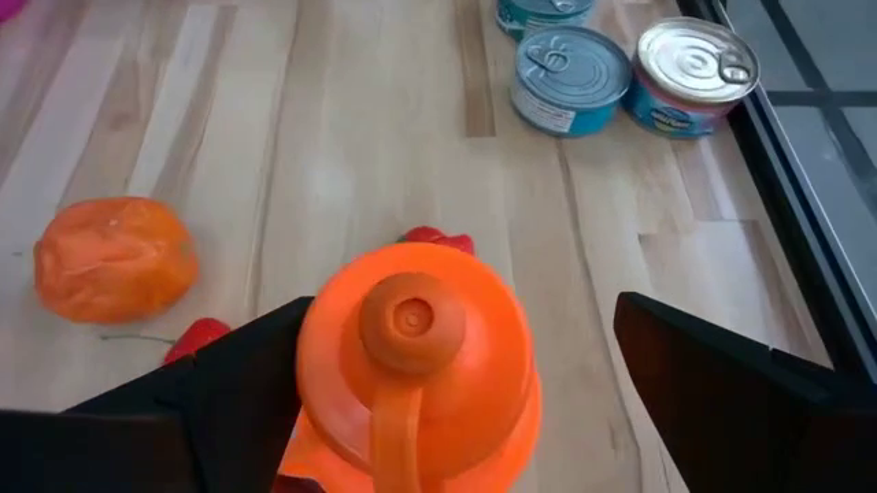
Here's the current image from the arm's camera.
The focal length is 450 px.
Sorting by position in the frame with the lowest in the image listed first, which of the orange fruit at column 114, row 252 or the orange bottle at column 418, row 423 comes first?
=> the orange bottle
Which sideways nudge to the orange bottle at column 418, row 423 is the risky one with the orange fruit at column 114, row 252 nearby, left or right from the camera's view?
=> left
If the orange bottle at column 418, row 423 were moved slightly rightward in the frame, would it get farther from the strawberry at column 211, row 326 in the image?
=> yes
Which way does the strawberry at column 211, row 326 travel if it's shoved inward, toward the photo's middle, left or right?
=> right
